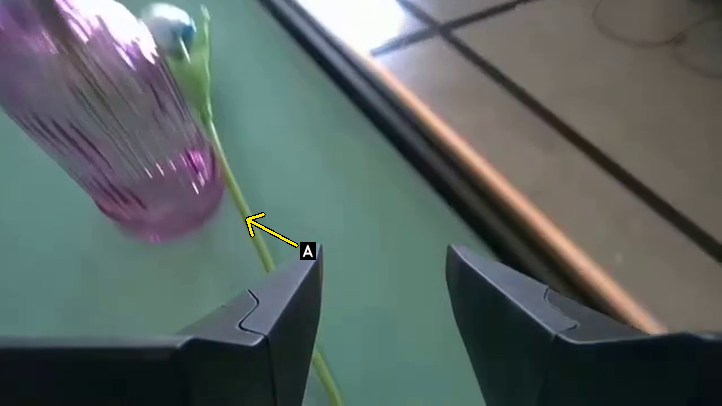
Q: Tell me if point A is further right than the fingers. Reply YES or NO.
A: NO
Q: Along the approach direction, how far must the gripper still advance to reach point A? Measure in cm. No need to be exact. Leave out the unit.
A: 9
